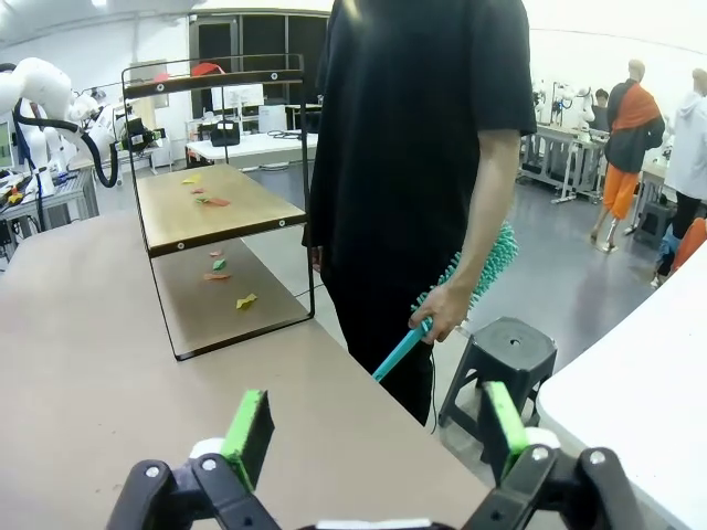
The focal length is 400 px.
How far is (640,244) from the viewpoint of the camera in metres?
3.001

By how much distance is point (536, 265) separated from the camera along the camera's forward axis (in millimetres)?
2637

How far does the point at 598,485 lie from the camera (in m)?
0.072

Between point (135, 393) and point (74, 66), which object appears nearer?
point (135, 393)

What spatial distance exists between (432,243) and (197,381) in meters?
0.454

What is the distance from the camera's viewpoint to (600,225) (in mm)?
2907

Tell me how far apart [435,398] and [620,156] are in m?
2.517

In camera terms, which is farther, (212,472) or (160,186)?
(160,186)

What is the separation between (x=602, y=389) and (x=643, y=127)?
10.261ft

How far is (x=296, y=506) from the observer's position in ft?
1.023

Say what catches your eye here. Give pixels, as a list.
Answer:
- teal duster (486, 266)

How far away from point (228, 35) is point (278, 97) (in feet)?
4.881

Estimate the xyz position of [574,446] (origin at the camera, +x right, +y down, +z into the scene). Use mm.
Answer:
(253, 194, 371)

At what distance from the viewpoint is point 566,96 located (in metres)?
3.787

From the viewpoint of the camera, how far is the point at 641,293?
2.234m

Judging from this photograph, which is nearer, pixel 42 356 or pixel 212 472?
pixel 212 472

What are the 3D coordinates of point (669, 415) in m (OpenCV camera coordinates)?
(0.416, 0.183, 0.374)

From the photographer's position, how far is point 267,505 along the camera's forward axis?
312 millimetres
